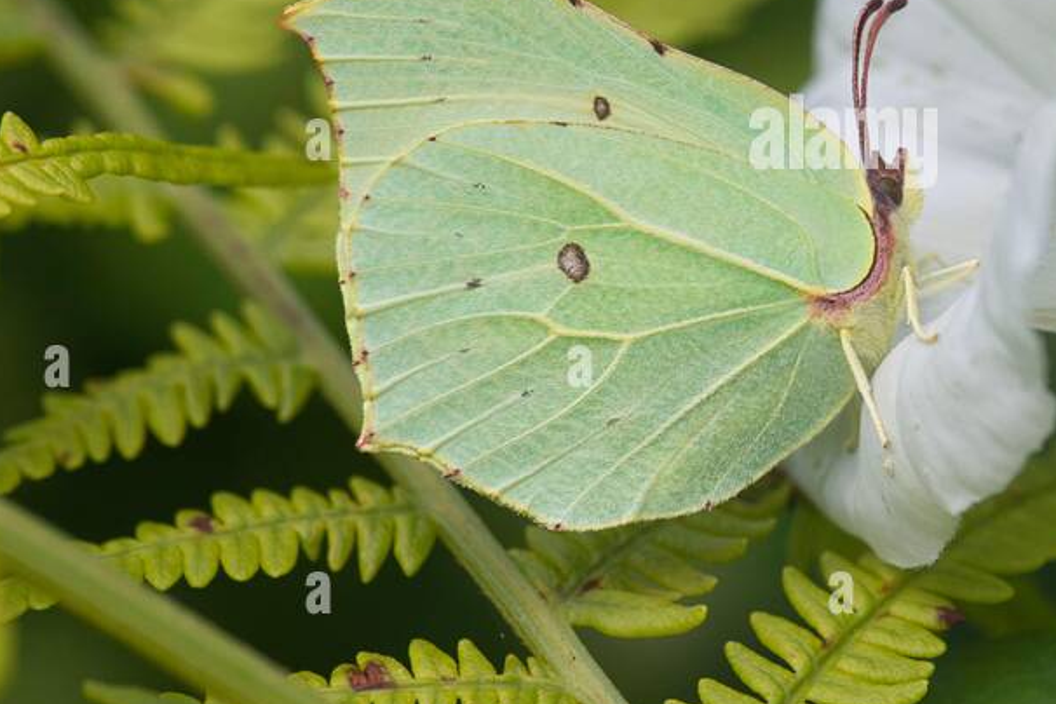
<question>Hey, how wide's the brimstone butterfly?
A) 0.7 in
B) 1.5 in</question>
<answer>B</answer>
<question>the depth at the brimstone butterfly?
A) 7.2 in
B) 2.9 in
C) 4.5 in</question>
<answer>A</answer>
